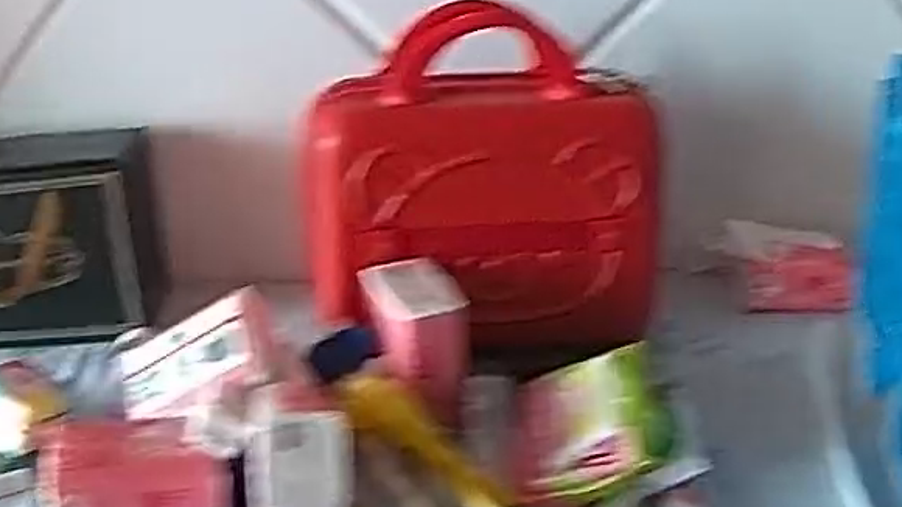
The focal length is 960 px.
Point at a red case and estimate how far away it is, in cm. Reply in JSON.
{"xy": [527, 179], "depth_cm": 73.6}
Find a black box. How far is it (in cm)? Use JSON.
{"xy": [27, 235], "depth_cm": 77.5}
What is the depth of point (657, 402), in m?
0.670
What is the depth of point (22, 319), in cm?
80.8
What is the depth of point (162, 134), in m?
0.887
